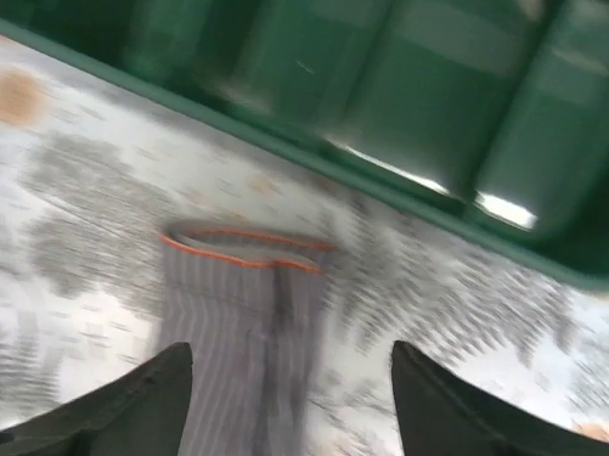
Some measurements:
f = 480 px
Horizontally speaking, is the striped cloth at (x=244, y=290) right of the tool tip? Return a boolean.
False
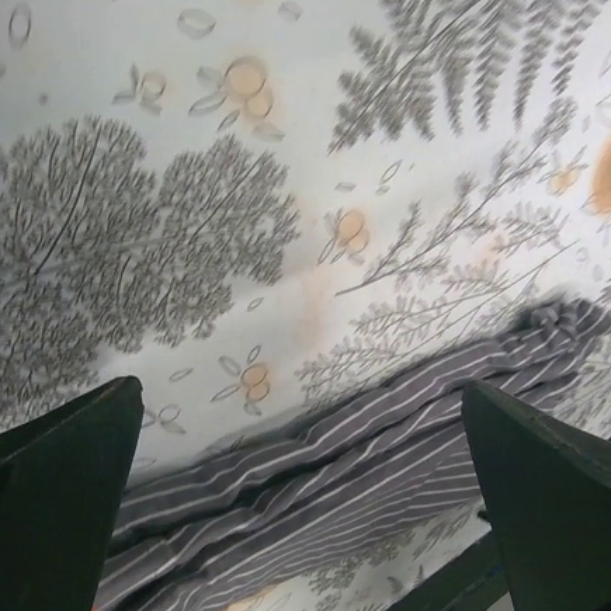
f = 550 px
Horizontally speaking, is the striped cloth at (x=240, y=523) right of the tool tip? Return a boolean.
False
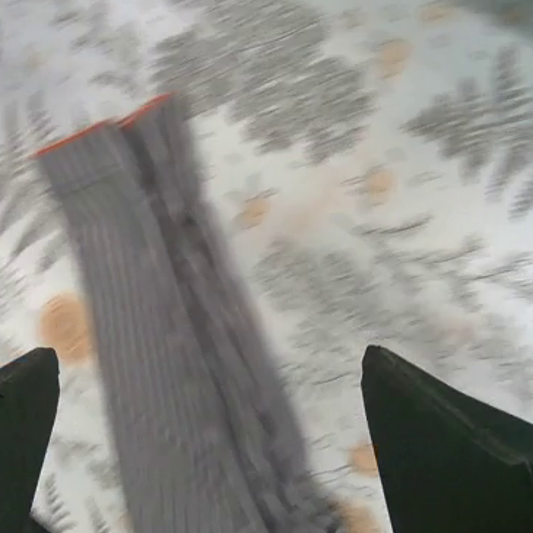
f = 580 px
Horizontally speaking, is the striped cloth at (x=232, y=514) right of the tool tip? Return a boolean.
True
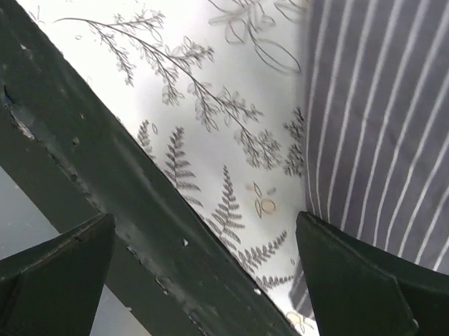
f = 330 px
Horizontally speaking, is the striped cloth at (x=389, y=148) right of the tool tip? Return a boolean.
True
